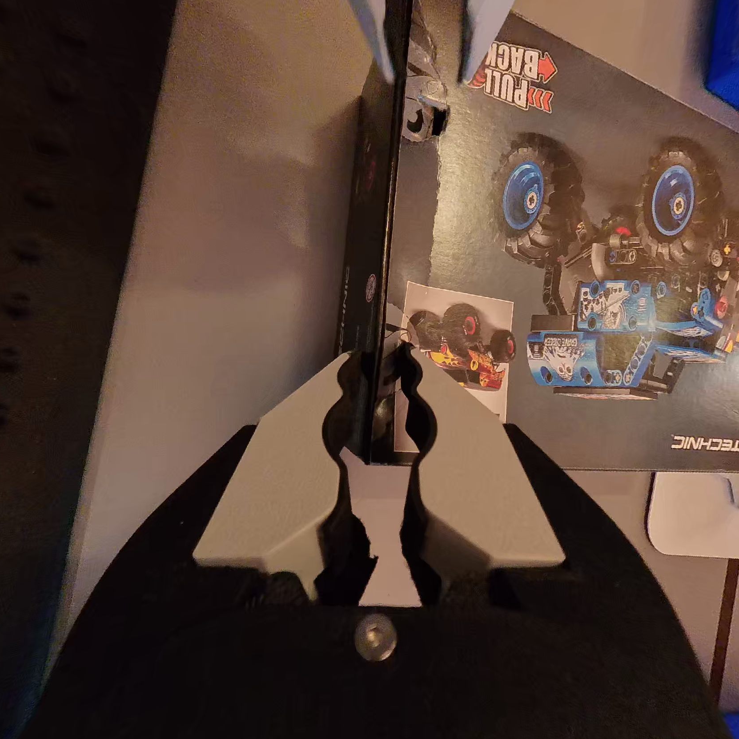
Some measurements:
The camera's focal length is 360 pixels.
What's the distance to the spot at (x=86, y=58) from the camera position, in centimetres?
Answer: Approx. 15.6 cm
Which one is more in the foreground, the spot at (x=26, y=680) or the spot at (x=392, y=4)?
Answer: The spot at (x=392, y=4)
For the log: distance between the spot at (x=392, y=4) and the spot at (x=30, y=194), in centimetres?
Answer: Approx. 14.8 cm
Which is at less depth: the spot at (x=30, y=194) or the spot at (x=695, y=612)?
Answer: The spot at (x=30, y=194)
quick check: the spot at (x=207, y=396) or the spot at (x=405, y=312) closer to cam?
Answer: The spot at (x=405, y=312)
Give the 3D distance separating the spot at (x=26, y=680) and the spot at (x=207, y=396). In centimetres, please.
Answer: Approx. 13.9 cm
